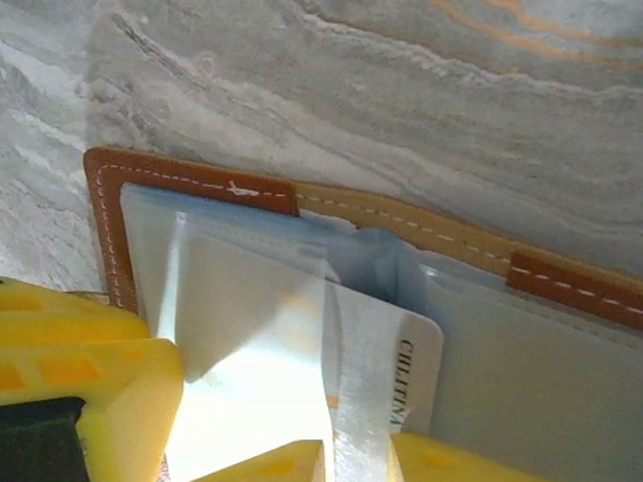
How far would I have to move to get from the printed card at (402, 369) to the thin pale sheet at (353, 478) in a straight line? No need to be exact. 29 mm
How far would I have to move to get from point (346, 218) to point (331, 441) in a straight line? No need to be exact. 43 mm
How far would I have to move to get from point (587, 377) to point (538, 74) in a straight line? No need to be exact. 44 mm
